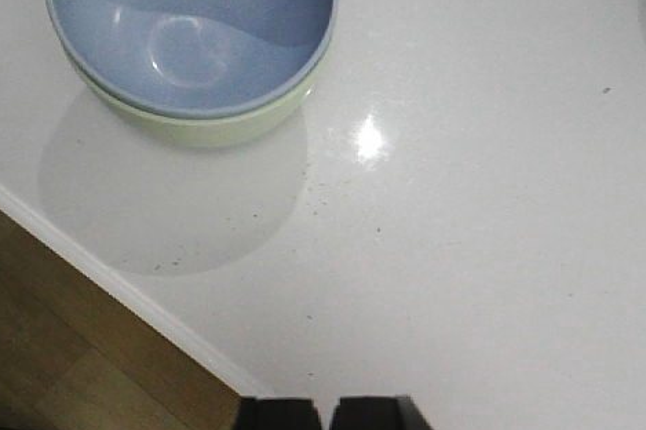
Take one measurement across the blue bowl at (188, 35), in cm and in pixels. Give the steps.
Actual size ~ 12.2 cm
Edge pixels: (58, 35), (329, 35)
Size in pixels = 329 - 58 = 271 px
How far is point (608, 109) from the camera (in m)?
0.398
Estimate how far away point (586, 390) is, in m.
0.334
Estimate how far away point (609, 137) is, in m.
0.391
